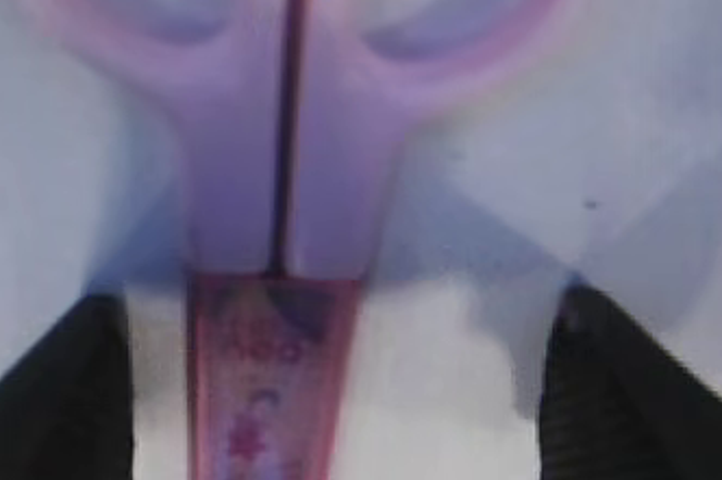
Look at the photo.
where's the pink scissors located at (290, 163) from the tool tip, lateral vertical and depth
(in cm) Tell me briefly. 0.4cm to the left, 2.5cm up and 0.8cm back, gripper frame.
